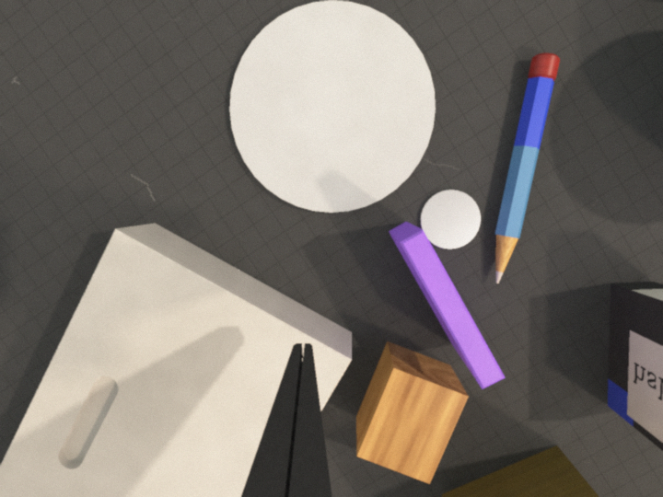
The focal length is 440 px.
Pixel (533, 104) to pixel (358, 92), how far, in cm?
7 cm
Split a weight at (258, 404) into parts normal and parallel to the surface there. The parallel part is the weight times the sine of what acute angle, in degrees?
0°
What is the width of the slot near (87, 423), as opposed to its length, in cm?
1 cm
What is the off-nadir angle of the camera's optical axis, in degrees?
7°
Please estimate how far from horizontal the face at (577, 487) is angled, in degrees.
90°
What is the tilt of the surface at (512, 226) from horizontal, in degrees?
1°
